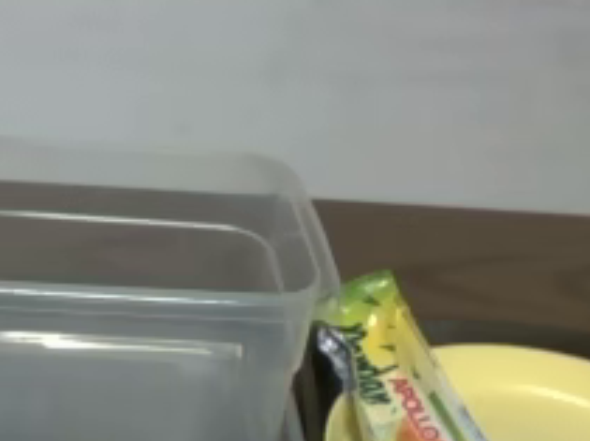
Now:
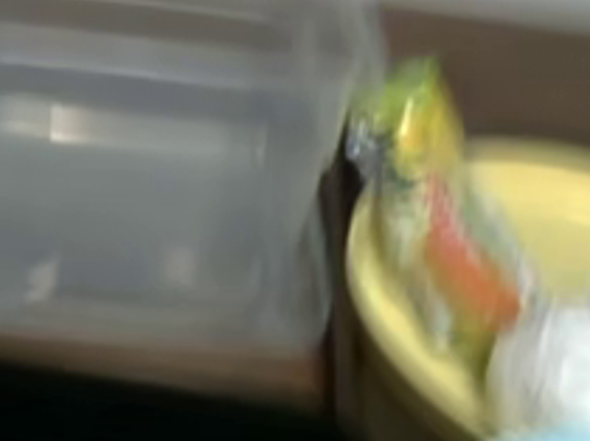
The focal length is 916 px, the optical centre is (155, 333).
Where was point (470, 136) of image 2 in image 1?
[431, 320]
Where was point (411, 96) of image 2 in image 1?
[373, 291]
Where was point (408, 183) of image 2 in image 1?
[379, 371]
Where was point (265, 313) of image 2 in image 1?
out of view
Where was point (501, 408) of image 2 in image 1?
out of view
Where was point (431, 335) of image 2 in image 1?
out of view
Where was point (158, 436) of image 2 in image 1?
out of view
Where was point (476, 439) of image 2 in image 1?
out of view
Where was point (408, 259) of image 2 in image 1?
out of view
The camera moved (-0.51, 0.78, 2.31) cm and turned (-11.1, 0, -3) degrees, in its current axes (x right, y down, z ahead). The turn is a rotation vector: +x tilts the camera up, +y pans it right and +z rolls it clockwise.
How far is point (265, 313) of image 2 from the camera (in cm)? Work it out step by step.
Same point in image 1: out of view, so can't triangulate
Depth by eye ≈ 32.8 cm
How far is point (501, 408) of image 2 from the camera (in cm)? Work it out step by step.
Same point in image 1: out of view, so can't triangulate
Depth by eye ≈ 29.2 cm
